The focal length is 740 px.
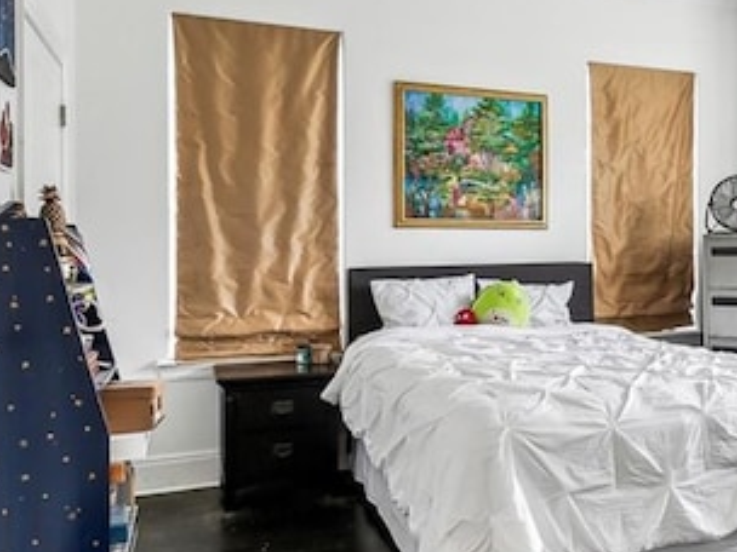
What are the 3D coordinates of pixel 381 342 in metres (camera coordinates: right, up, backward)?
(0.08, -0.32, -3.57)

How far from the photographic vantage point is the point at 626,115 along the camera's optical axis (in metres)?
4.71

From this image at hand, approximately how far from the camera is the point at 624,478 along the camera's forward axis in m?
2.10

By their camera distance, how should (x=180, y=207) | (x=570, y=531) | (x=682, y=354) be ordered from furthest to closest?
1. (x=180, y=207)
2. (x=682, y=354)
3. (x=570, y=531)

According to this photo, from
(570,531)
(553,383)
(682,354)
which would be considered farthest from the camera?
(682,354)

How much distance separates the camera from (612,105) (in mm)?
4680

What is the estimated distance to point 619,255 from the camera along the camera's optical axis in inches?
186

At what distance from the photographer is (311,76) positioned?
13.6 ft

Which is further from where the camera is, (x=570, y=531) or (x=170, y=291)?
(x=170, y=291)

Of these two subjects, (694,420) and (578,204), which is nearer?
(694,420)

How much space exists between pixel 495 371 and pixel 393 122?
2.00 metres

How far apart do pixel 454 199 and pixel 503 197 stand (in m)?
0.33

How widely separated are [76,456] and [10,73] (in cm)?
110

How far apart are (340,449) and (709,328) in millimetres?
2496

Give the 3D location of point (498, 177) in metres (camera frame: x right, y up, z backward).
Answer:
(0.81, 0.61, -4.47)

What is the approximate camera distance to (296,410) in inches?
148

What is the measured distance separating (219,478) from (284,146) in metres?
1.79

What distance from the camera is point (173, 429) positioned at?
13.1 feet

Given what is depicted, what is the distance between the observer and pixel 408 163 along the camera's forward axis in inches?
169

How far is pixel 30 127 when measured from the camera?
274 centimetres

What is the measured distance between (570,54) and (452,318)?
195cm

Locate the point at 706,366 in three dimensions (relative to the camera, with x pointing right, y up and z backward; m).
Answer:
(1.36, -0.37, -2.82)

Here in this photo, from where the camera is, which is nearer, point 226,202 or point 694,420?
point 694,420
